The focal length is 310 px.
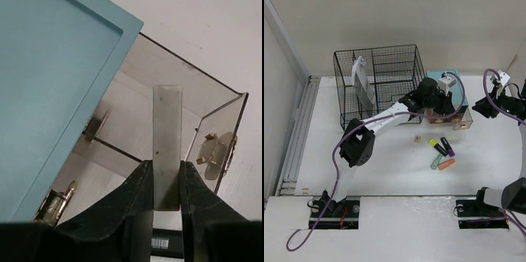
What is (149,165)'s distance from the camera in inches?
5.24

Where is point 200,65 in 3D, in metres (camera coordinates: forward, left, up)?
(0.378, -0.087, 0.082)

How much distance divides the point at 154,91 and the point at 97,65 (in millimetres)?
65

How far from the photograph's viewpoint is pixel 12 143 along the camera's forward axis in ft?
0.518

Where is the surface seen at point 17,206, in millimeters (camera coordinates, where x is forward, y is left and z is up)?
(151, 51, -35)

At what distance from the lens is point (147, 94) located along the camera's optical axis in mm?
349

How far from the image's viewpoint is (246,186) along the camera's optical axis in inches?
13.96

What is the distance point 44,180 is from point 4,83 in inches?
2.07

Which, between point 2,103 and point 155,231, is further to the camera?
point 155,231

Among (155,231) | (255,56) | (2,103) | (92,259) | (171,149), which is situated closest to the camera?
(92,259)

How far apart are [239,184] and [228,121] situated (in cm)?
16.5

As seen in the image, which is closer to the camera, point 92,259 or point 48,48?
point 92,259

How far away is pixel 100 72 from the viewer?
0.179 m

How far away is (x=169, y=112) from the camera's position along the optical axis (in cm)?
12.5

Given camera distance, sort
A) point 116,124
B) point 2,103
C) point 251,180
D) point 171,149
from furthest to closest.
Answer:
point 251,180 → point 116,124 → point 2,103 → point 171,149

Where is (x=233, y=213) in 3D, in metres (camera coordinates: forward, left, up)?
(0.080, -0.028, -0.022)

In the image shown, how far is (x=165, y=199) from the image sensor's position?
0.427ft

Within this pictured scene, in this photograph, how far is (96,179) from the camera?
0.311 m

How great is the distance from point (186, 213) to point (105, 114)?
9.70 inches

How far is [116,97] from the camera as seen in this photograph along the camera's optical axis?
337 millimetres

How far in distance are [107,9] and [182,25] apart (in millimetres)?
220

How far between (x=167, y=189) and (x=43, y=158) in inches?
2.60

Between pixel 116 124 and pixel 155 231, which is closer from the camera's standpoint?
pixel 155 231
